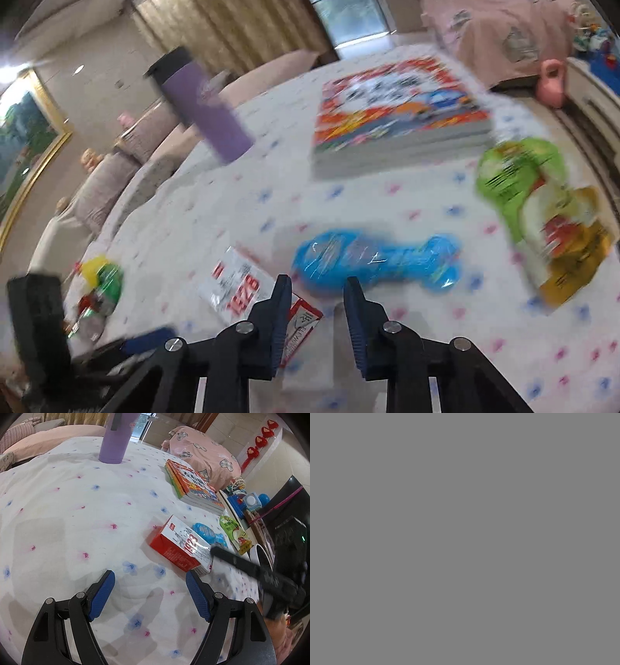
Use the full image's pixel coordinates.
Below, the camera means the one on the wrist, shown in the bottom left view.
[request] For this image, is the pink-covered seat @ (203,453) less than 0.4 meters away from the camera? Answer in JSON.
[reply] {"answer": false}
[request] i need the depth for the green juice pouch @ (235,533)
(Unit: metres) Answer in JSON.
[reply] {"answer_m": 0.26}
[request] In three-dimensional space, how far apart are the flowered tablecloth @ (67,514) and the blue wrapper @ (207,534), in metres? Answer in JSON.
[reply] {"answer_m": 0.22}
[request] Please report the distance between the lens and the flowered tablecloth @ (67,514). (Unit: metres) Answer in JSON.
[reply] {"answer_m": 0.13}
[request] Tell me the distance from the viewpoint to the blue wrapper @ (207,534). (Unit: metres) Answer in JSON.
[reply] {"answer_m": 0.20}
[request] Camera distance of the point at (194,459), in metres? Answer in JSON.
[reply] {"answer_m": 1.02}
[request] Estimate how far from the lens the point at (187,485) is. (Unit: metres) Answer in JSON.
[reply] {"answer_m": 0.24}
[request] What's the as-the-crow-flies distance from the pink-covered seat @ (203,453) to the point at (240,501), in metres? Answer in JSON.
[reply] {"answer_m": 0.75}
